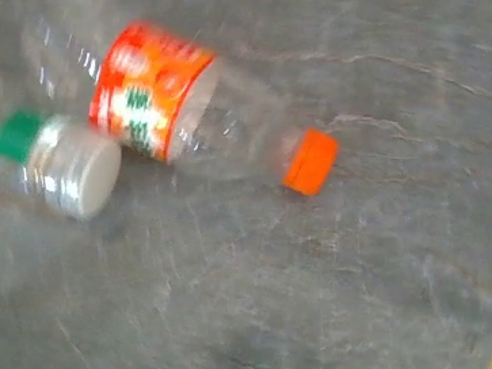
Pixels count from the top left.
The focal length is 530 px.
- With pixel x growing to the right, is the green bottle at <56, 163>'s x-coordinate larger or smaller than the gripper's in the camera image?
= smaller
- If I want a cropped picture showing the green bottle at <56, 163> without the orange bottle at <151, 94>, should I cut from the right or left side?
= right
